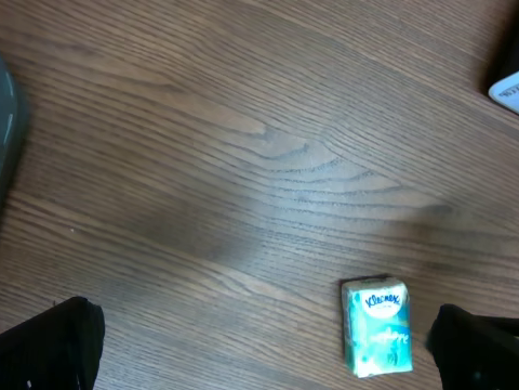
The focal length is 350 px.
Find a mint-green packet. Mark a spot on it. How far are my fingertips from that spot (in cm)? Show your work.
Where the fingertips would meet: at (261, 321), depth ≈ 9.5 cm
Mint-green packet: at (374, 297), depth ≈ 28.5 cm
Forward = object depth - fingertip depth = 28.5 - 9.5 = 19.0 cm
Right of the fingertips ≈ 9.0 cm
Down from the fingertips ≈ 4.8 cm
Distance = √(forward² + right² + down²) = √(19.0² + 9.0² + 4.8²) = 21.6 cm
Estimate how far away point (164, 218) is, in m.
0.28
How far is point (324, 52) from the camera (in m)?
0.30
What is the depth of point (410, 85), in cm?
30.8
